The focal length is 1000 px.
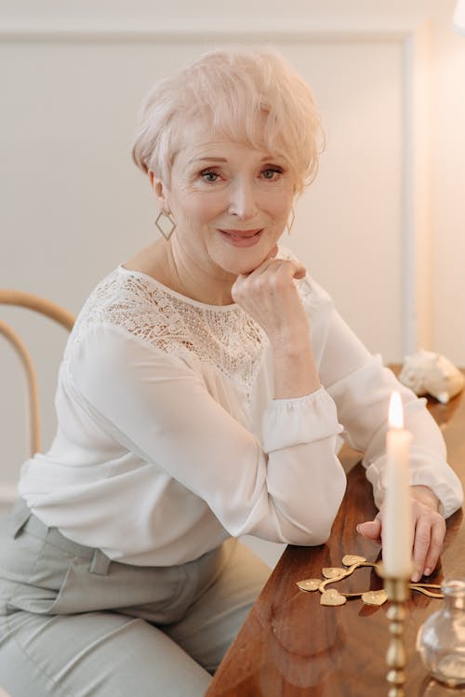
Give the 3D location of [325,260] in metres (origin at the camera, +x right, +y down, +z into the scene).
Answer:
(0.25, -0.24, 2.73)

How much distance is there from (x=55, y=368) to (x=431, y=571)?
1895 mm

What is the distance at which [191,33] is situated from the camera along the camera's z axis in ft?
8.63

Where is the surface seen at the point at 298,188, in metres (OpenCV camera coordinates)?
(0.10, -0.24, 1.50)

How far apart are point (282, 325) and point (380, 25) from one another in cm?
145

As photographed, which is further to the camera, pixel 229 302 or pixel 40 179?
pixel 40 179

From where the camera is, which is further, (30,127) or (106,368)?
(30,127)

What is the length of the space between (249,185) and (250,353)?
29 cm

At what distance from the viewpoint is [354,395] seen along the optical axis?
162cm

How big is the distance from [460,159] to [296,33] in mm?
534

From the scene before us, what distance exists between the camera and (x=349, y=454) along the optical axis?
169cm

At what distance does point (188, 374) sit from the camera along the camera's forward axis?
136 centimetres

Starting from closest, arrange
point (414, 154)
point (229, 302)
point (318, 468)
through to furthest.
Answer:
1. point (318, 468)
2. point (229, 302)
3. point (414, 154)

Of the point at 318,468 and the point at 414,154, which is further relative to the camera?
the point at 414,154

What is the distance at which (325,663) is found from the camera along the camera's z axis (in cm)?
97

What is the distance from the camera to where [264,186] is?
1.42 metres

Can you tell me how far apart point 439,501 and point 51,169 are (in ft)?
5.74

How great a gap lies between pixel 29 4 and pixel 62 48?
0.47ft

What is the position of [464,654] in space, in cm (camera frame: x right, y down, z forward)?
(21, 28, 92)

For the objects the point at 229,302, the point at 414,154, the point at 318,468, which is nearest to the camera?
the point at 318,468

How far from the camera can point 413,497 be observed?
4.53ft

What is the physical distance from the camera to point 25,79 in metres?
2.73

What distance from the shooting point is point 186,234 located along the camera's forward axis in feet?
4.76
